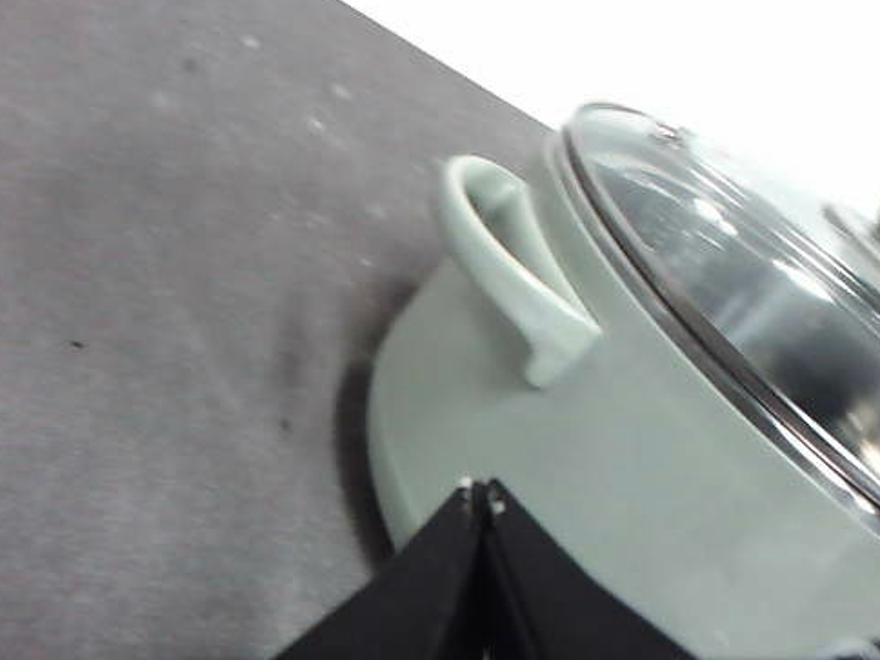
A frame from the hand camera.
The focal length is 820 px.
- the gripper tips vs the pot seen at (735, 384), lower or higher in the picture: lower
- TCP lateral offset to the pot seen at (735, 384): right 5.9 centimetres
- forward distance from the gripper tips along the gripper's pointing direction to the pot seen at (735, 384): 6.0 centimetres
